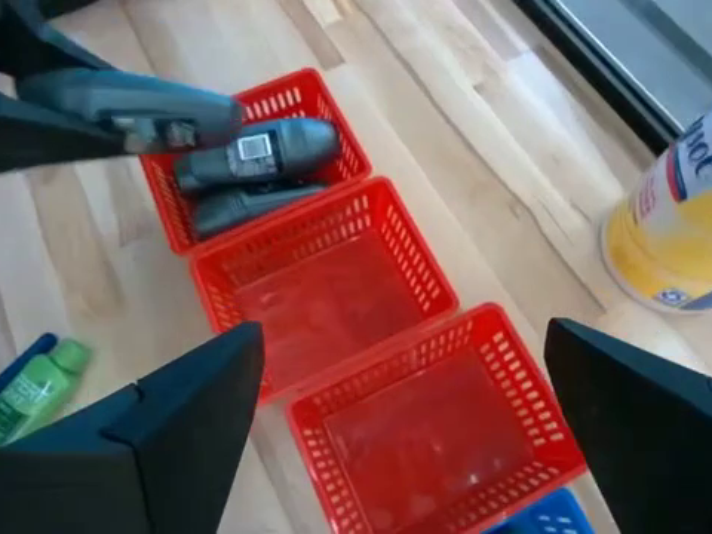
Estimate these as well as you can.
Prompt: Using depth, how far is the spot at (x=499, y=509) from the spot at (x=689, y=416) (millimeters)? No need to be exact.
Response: 240 mm

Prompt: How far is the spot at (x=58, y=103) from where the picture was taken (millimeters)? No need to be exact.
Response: 254 mm

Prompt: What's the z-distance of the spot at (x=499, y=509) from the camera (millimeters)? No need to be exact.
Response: 272 mm

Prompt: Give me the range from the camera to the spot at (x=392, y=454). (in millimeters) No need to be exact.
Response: 332 mm

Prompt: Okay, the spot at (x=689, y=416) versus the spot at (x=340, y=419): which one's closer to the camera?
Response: the spot at (x=689, y=416)

